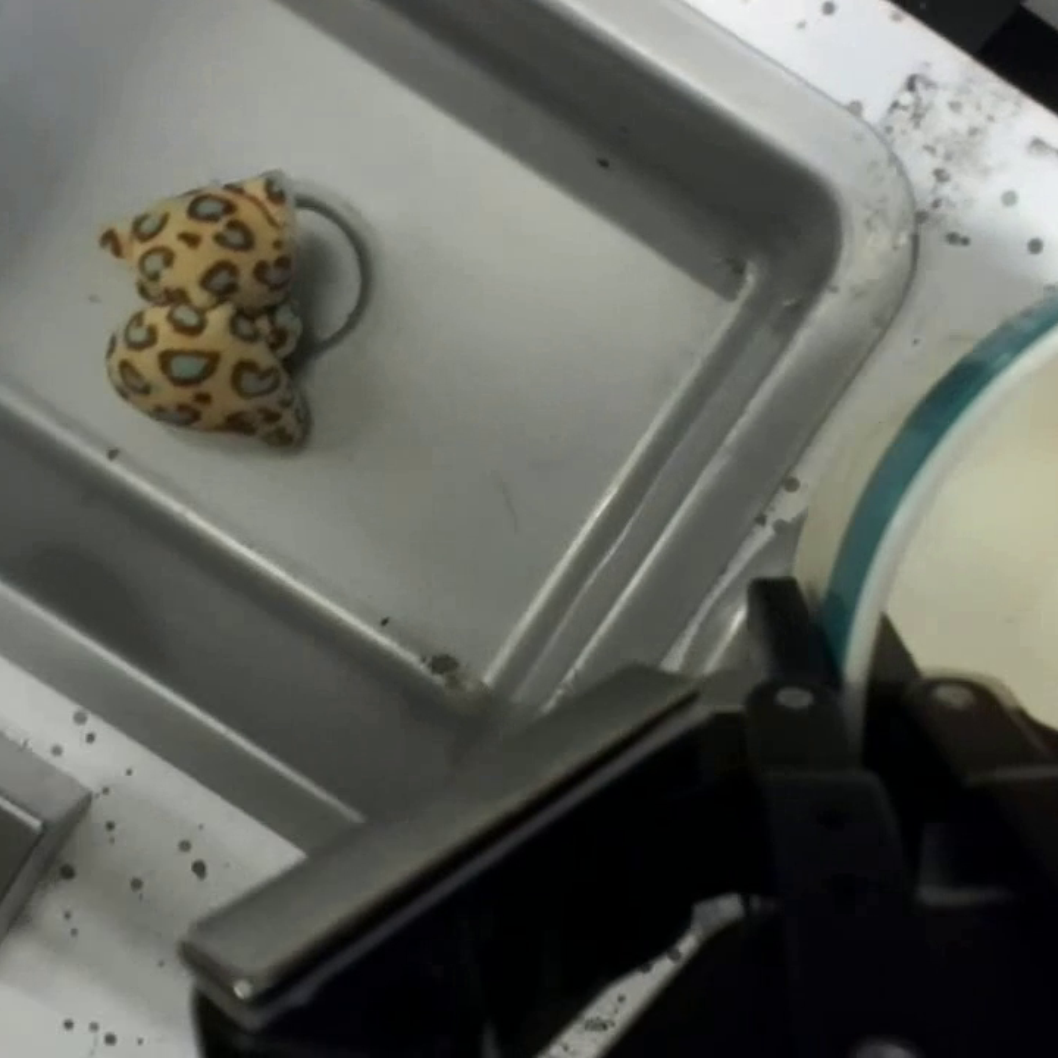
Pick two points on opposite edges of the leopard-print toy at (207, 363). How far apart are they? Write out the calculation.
Physical span ~ 3.0 cm
Edge pixels: (207, 310), (207, 429)
Span in pixels = 429 - 310 = 119 px
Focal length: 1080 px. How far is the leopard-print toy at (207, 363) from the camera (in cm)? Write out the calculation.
Depth = focal length * physical span / span in pixels = 1080 * 3.0 / 119 = 27.2 cm
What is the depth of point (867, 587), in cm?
13.8
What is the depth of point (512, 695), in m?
0.300
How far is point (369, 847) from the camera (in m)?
0.100
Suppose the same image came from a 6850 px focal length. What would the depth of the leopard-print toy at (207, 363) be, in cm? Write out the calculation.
Depth = focal length * physical span / span in pixels = 6850 * 3.0 / 119 = 172.7 cm
